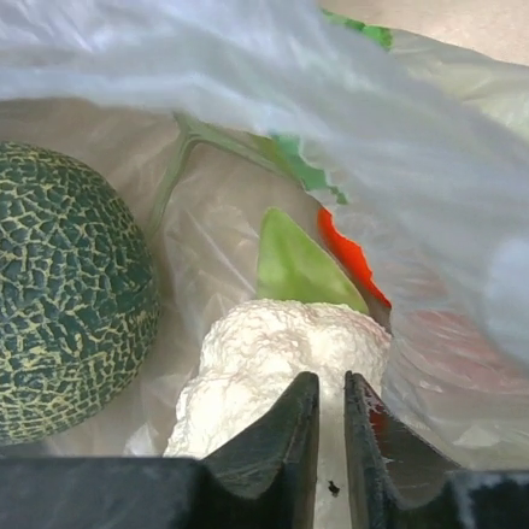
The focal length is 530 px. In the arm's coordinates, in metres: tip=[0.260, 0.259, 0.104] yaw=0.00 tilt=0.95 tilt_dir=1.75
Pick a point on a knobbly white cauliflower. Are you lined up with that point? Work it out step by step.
Knobbly white cauliflower: pixel (282, 348)
Where the gripper would land if lowered straight down: (342, 386)
Offset right in the picture ≈ -0.020 m
Offset up in the picture ≈ 0.012 m
Picture right, in the arm's axes = (cos(yaw), sin(yaw)) = (cos(0.00), sin(0.00)) = (1.000, 0.000)
Picture up, in the arm's axes = (-sin(yaw), cos(yaw)) = (0.000, 1.000)
Move = offset right × picture right + offset up × picture up = -0.020 × (1.000, 0.000) + 0.012 × (0.000, 1.000) = (-0.020, 0.012) m
Target = tip + move = (0.260, 0.259) + (-0.020, 0.012) = (0.240, 0.271) m
Length of the move = √((-0.020)² + 0.012²) = 0.023 m
Lined up (within 0.02 m)? 0.023 ≥ 0.02, so no
